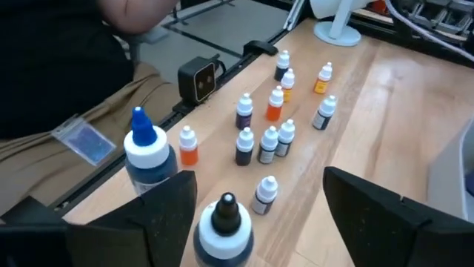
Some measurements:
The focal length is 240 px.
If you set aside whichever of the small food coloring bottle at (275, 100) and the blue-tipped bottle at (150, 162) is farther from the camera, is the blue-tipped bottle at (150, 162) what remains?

yes

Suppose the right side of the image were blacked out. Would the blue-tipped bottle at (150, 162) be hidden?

no

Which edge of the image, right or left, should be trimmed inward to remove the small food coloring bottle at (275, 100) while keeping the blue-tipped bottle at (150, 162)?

right

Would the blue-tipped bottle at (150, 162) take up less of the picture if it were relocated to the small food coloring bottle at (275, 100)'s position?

yes

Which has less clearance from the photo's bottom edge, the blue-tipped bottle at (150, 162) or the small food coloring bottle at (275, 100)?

the blue-tipped bottle

